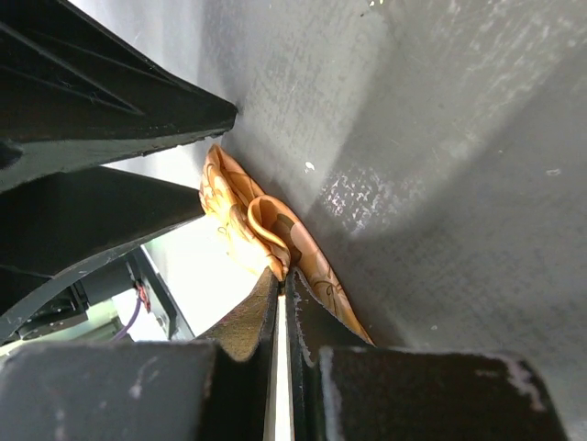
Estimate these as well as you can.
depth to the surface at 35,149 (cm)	9.4
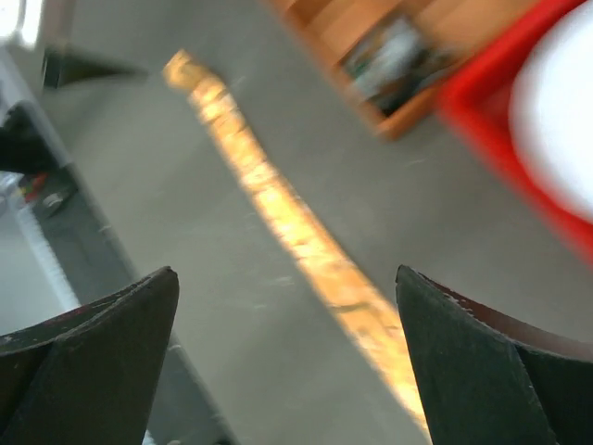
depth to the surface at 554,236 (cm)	32.7
